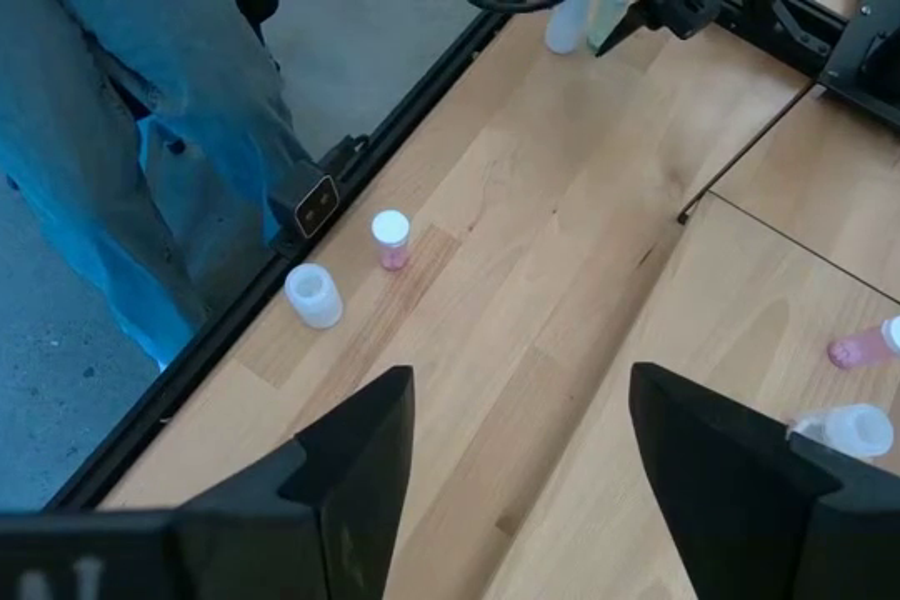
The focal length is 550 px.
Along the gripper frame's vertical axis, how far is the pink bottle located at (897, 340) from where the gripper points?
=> Down by 9.5 cm.
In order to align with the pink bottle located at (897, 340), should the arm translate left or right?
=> Right.
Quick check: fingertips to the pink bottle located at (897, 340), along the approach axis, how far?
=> Roughly 22.7 cm.
